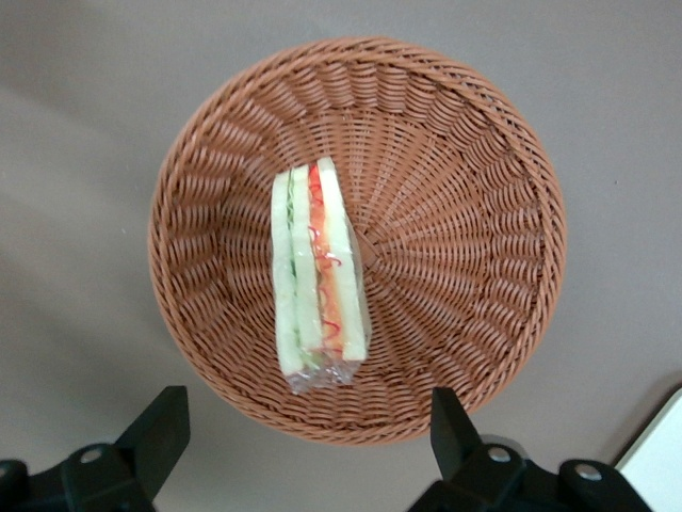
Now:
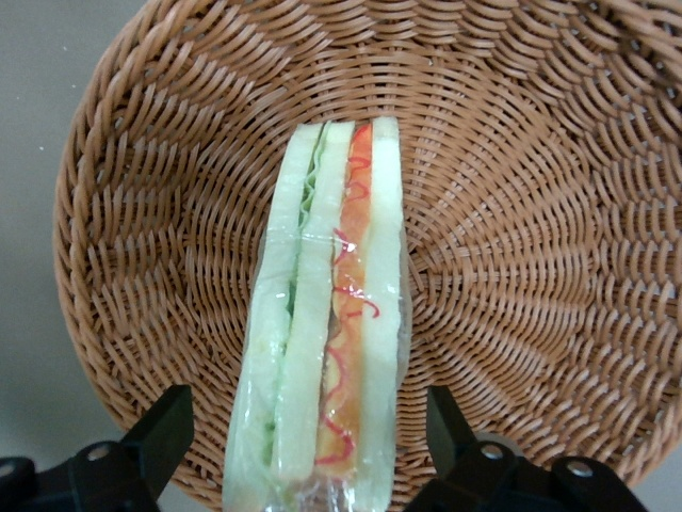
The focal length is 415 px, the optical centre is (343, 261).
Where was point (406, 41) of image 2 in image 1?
[326, 109]
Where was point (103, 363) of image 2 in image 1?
[196, 348]
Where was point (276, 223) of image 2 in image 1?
[276, 232]
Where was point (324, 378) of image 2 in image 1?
[319, 302]
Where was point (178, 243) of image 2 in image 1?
[220, 267]
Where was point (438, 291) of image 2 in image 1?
[391, 254]
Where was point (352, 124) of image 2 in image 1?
[306, 166]
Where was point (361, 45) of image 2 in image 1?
[301, 119]
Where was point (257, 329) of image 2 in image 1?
[278, 286]
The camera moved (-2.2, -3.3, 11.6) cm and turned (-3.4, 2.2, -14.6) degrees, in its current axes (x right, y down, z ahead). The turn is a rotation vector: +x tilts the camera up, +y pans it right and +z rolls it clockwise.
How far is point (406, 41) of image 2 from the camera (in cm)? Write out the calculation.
Match in image 1: (326, 109)
Lens distortion: small
With the camera's turn undone = (326, 109) rotated by (3.4, -2.2, 14.6) degrees = (353, 79)
Parallax in x = 353 − 406 = -53 px
Pixels from centre = 353 − 343 = 10 px
Depth = (focal length × move right − pixels from centre × move ahead) / parallax = (415 × (-2.2) − 10 × 11.6) / (-53) = (-913 − 116) / (-53) = -1029 / (-53) = 19.4 cm
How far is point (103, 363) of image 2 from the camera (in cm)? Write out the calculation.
Match in image 1: (196, 348)
Lens distortion: small
With the camera's turn undone = (196, 348) rotated by (3.4, -2.2, 14.6) degrees = (165, 282)
Parallax in y = 282 − 363 = -81 px
Pixels from centre = 282 − 261 = 21 px
Depth = (focal length × move down − pixels from centre × move ahead) / parallax = (415 × (-3.3) − 21 × 11.6) / (-81) = (-1369.5 − 243.6) / (-81) = -1613.1 / (-81) = 19.9 cm
